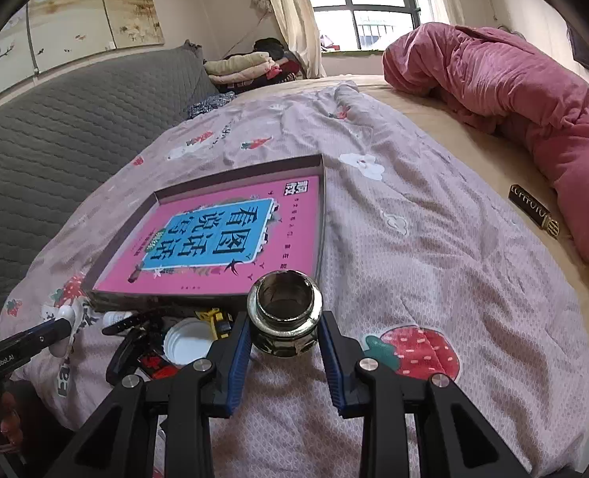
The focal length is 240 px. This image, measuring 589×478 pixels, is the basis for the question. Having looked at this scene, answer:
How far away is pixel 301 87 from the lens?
1.174 metres

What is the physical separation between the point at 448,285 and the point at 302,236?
14.2cm

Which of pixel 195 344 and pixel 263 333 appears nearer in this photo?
pixel 263 333

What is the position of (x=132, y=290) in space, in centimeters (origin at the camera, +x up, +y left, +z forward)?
(-5.8, 19.0, 23.6)

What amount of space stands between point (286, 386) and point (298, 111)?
65.8 centimetres

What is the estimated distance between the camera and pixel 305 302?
0.390 ft

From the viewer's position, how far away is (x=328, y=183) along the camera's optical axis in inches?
12.38

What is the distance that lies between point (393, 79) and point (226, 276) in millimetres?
1017

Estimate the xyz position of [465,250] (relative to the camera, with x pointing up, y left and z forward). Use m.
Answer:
(-0.008, -0.168, 0.196)

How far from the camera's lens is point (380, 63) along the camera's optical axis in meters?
2.124

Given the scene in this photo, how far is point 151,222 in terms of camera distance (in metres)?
0.350

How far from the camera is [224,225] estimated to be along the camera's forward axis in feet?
0.940

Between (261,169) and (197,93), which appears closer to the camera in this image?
(261,169)

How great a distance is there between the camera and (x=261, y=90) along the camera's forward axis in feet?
4.641

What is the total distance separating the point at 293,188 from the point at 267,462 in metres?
0.296

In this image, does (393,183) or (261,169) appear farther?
(261,169)

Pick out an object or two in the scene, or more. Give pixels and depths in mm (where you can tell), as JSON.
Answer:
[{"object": "grey padded headboard", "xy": [51, 129]}, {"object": "rolled pink duvet", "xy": [506, 82]}, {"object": "brass ring fitting", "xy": [284, 315]}, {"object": "dark labelled bar", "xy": [532, 213]}, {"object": "black clip", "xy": [124, 353], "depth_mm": 164}]

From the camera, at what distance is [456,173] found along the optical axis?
0.962 ft
